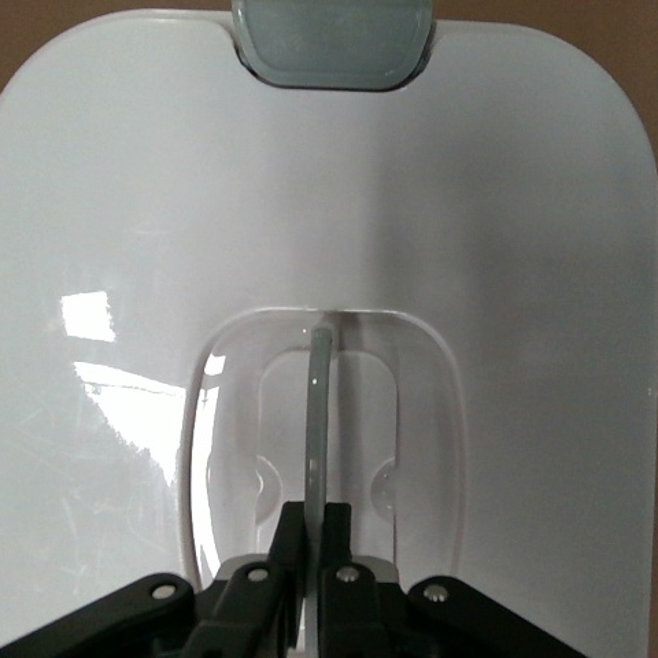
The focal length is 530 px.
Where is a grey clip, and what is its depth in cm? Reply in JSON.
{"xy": [309, 44], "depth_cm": 18.0}
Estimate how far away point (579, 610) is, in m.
0.185
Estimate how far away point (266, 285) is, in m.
0.182
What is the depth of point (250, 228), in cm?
18.1
